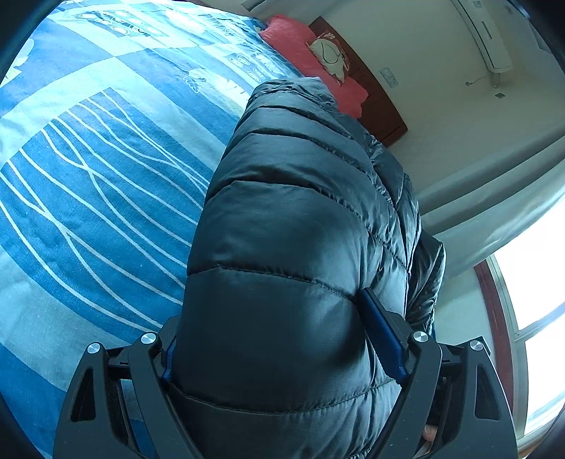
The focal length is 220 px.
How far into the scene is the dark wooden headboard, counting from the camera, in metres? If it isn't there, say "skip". 1.330 metres
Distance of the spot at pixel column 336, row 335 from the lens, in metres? 0.079 metres
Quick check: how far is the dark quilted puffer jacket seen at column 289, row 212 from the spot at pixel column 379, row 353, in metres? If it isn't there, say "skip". 0.074 metres
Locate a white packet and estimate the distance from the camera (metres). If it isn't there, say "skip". skip
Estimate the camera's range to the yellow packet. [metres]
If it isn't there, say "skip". skip
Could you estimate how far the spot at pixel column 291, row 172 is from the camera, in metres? 0.094 metres
